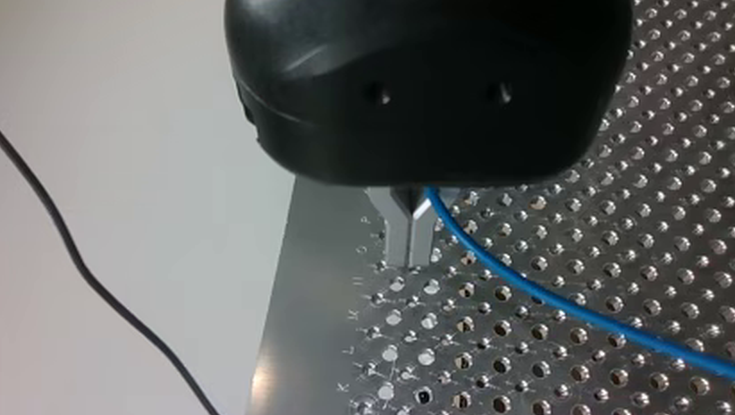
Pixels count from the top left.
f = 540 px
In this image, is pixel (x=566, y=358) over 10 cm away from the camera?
Yep.
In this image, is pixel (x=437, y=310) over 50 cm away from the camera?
Nope.
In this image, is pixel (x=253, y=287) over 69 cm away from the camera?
Nope.
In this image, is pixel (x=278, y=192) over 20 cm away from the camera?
Yep.
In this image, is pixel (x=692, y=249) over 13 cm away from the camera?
Yep.
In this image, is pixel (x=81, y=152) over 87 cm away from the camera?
Nope.
